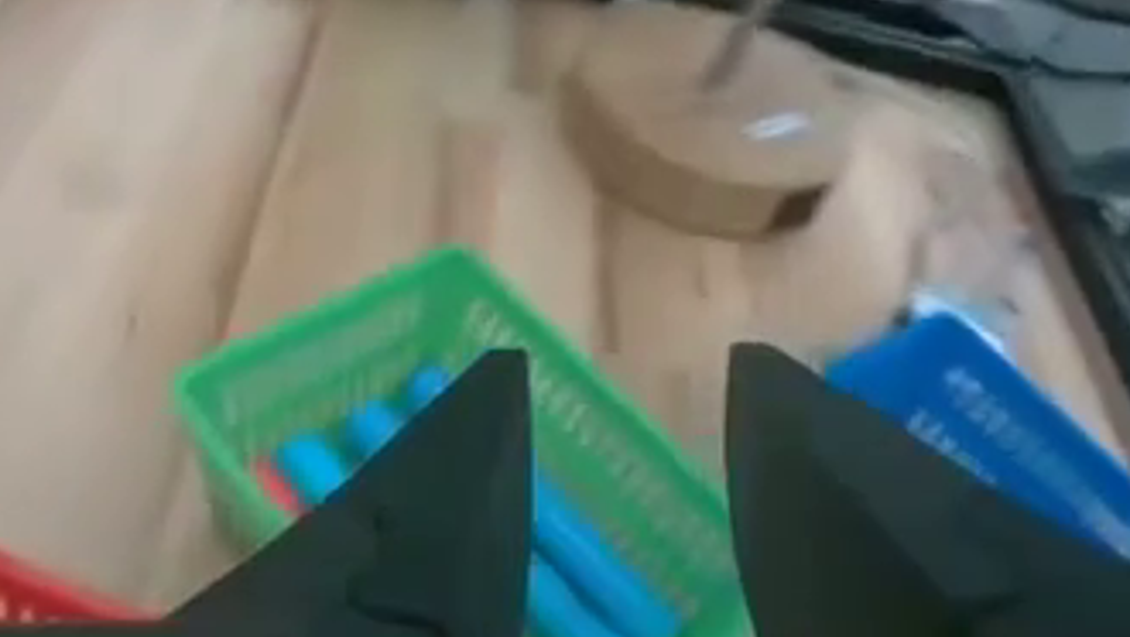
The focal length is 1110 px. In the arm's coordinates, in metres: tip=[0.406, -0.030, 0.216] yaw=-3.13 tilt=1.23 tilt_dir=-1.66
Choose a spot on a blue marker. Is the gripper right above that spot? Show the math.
Blue marker: pixel (563, 535)
Where the gripper would land: below the picture
Gap right in the picture ≈ 0.059 m
Gap up in the picture ≈ 0.122 m
Picture right, in the arm's axes = (cos(yaw), sin(yaw)) = (cos(-3.13), sin(-3.13)) = (-1.000, -0.012)
Picture up, in the arm's axes = (-sin(yaw), cos(yaw)) = (0.012, -1.000)
Move = gap right × picture right + gap up × picture up = 0.059 × (-1.000, -0.012) + 0.122 × (0.012, -1.000) = (-0.058, -0.123) m
New position = tip + move = (0.406, -0.030) + (-0.058, -0.123) = (0.348, -0.153) m
Length of the move = √((-0.058)² + (-0.123)²) = 0.136 m
Lined up (within 0.02 m)? 0.136 ≥ 0.02, so no
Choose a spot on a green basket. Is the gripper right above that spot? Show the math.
Green basket: pixel (275, 388)
Where the gripper would land: below the picture
Gap right in the picture ≈ -0.036 m
Gap up in the picture ≈ 0.144 m
Picture right, in the arm's axes = (cos(yaw), sin(yaw)) = (cos(-3.13), sin(-3.13)) = (-1.000, -0.012)
Picture up, in the arm's axes = (-sin(yaw), cos(yaw)) = (0.012, -1.000)
Move = gap right × picture right + gap up × picture up = -0.036 × (-1.000, -0.012) + 0.144 × (0.012, -1.000) = (0.038, -0.144) m
New position = tip + move = (0.406, -0.030) + (0.038, -0.144) = (0.444, -0.174) m
Length of the move = √(0.038² + (-0.144)²) = 0.149 m
Lined up (within 0.02 m)? 0.149 ≥ 0.02, so no
